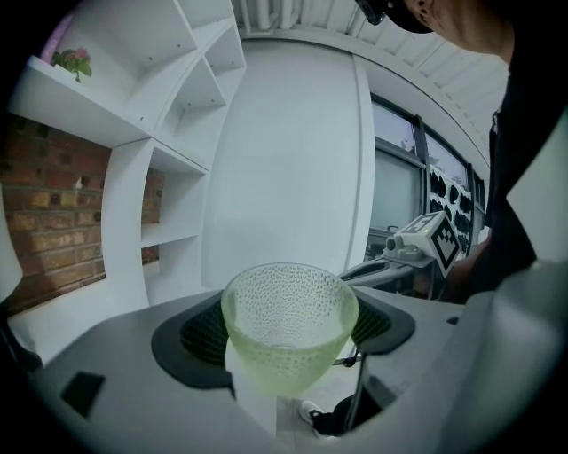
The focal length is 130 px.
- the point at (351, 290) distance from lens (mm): 79
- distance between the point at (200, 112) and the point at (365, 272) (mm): 828
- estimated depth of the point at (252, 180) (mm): 651
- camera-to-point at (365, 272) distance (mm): 178
